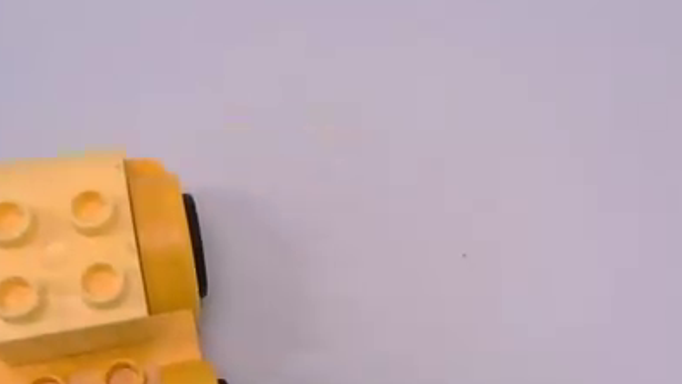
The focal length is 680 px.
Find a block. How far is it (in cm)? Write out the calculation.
Position in the image: (51, 224)
Edge pixels: (46, 159), (67, 355)
Size in pixels = √((67 − 46)² + (355 − 159)²) = 197 px
Physical size ≈ 4.1 cm
Depth = focal length × physical size / size in pixels = 680 × 4.1 / 197 = 14.2 cm
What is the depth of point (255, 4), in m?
0.217
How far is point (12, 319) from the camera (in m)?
0.128
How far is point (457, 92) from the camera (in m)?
0.219
